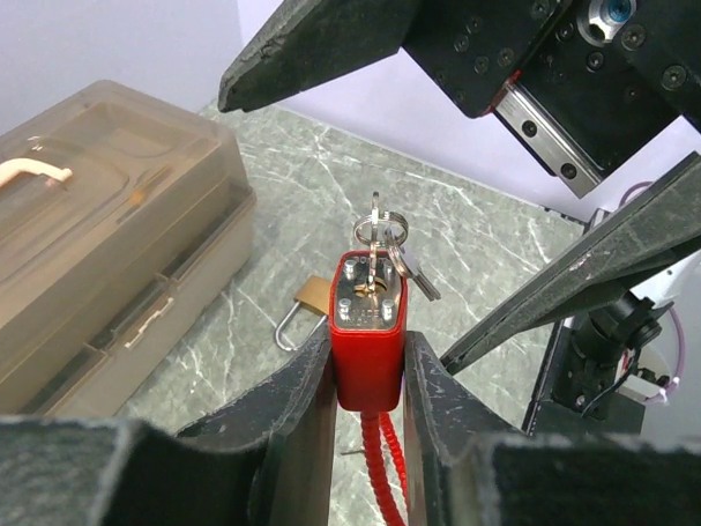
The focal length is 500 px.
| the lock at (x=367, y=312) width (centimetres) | 1.7 |
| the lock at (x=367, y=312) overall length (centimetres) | 4.1 |
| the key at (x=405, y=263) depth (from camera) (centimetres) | 12.8 |
